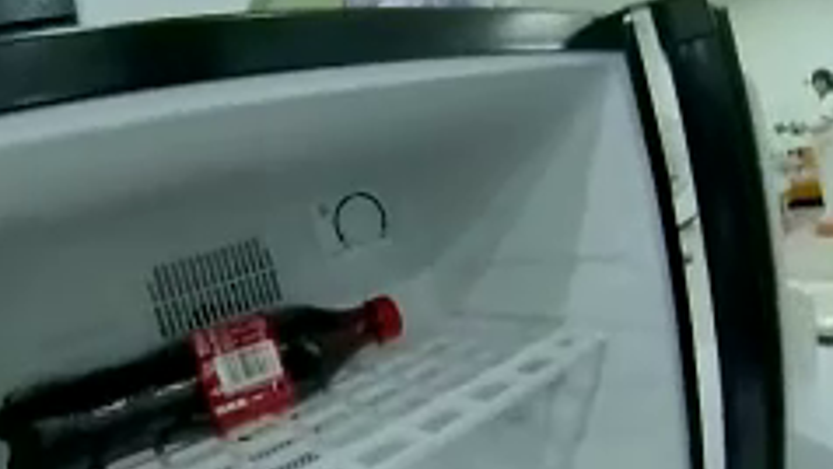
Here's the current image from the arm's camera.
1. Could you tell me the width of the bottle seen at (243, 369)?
0.055 m
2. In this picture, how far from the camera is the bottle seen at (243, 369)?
0.279 m
